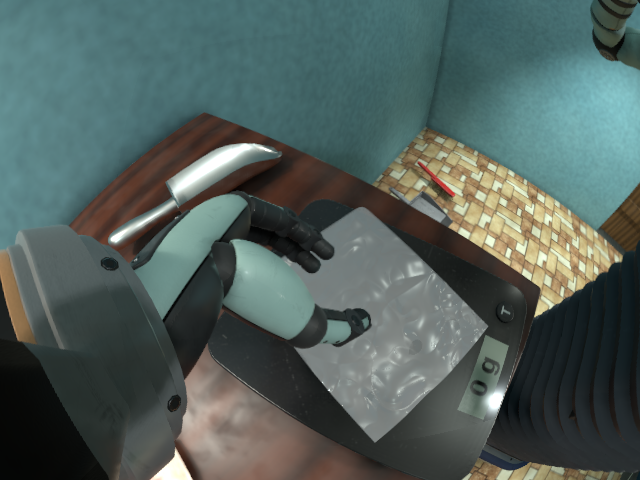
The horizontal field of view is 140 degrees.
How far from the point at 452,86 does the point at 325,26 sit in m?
1.204

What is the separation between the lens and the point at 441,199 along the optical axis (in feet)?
4.150

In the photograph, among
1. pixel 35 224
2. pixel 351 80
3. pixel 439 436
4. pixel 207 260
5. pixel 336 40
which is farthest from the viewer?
pixel 351 80

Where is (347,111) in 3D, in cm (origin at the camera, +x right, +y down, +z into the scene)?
(9.0, -42.0, 78.5)

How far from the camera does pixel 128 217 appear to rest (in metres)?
0.271

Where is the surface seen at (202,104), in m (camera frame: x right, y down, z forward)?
(-0.211, -0.243, 0.396)

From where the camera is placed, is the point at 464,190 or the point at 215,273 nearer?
the point at 215,273

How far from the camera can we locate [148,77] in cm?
28.6

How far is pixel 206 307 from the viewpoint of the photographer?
2.42 inches

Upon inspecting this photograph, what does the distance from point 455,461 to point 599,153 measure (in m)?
1.779

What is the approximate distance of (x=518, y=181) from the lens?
133.0 centimetres

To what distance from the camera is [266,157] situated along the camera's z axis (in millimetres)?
303

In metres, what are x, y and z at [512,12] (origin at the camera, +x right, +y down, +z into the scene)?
(0.968, -1.144, 0.699)

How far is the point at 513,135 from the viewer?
1.215 metres

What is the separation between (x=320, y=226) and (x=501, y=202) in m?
1.465

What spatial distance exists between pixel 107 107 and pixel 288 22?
0.390 m

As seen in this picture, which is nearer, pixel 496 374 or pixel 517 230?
pixel 496 374

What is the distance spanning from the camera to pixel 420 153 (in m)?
1.471

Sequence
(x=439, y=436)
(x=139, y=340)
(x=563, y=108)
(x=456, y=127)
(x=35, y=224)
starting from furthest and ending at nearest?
1. (x=456, y=127)
2. (x=563, y=108)
3. (x=35, y=224)
4. (x=439, y=436)
5. (x=139, y=340)

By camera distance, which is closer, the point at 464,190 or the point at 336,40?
the point at 336,40

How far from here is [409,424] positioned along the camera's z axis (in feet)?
0.443

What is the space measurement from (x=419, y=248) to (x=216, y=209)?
168mm

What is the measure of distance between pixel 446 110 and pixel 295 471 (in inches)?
72.81
